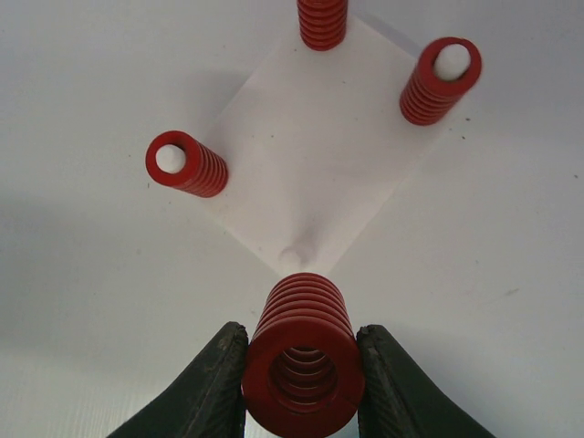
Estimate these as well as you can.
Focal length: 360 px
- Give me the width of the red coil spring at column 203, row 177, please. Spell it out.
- Three centimetres.
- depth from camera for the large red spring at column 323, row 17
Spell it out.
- Twenty centimetres.
